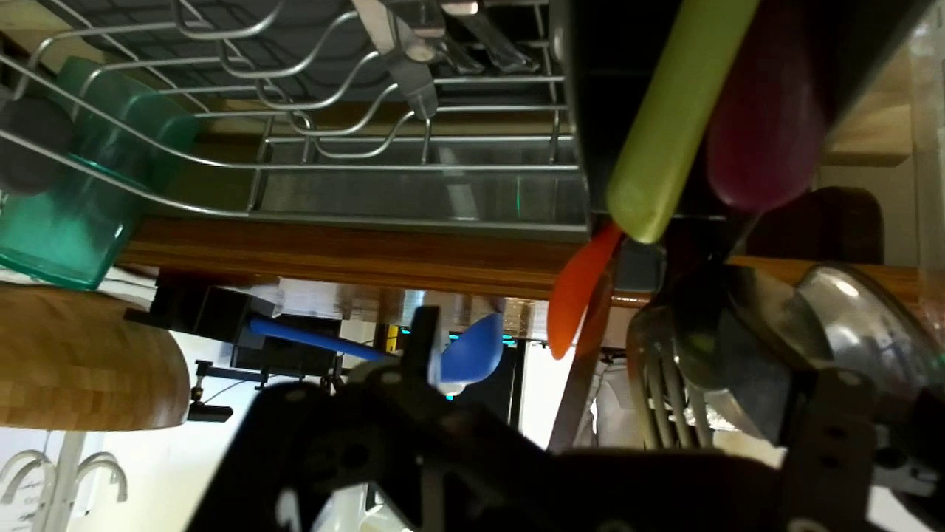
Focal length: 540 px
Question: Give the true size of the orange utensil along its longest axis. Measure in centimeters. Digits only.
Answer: 5.3

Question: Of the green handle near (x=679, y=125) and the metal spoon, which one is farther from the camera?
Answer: metal spoon

